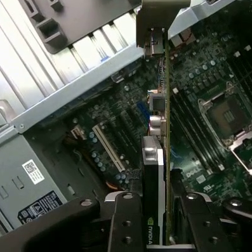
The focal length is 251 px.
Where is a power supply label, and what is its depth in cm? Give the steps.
Location: (33, 171)
Endpoints: (27, 162), (40, 181)
Apparent span = √((40 − 27)² + (181 − 162)²) = 23 px
Actual span ≈ 2.6 cm
Depth = focal length × actual span ÷ apparent span = 251 × 2.6 ÷ 23 = 28.4 cm
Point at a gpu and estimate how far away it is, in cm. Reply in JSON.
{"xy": [153, 160], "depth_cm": 13.4}
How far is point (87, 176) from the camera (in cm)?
37.4
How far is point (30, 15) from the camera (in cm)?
39.1
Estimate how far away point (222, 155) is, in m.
0.42
